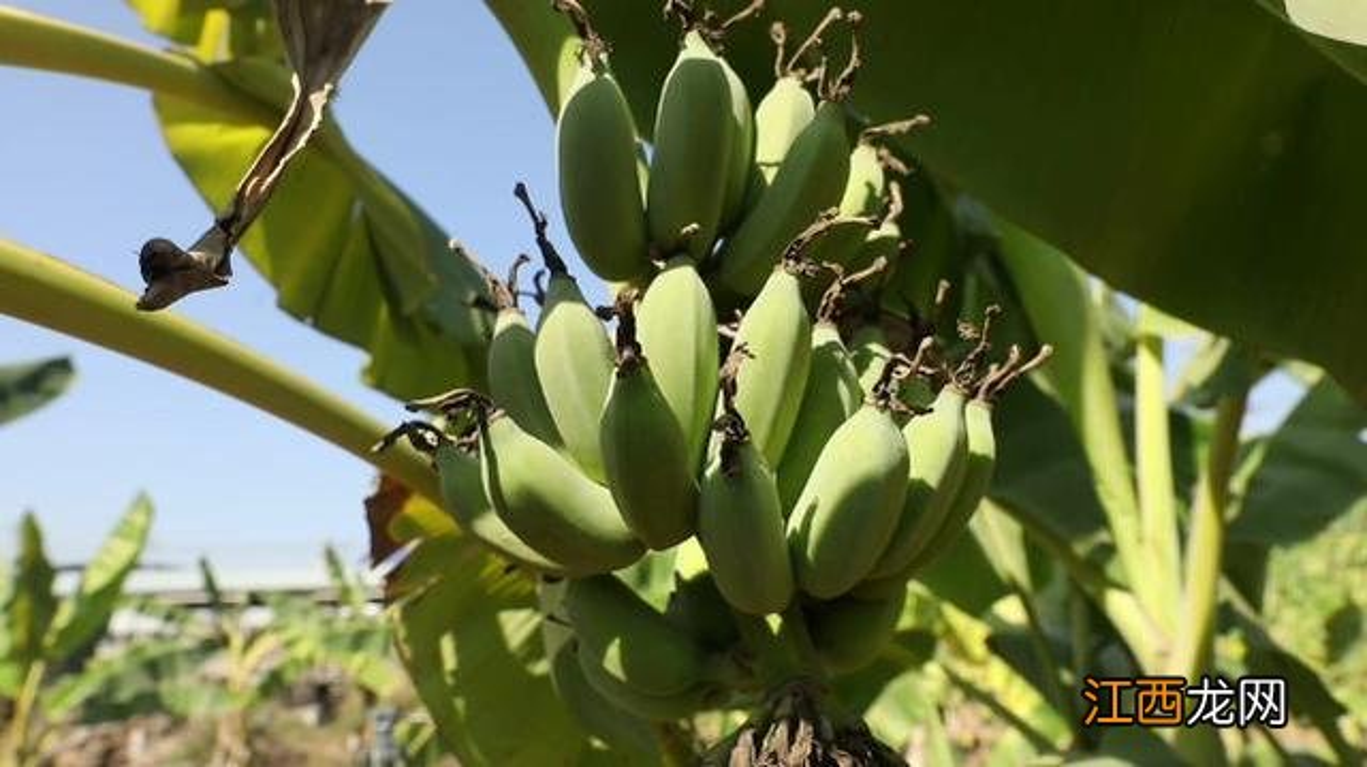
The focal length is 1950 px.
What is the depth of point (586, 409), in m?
1.39
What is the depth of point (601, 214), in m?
1.42
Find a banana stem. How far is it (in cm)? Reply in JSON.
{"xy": [1156, 468], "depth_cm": 220.5}
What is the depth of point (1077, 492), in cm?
221.5
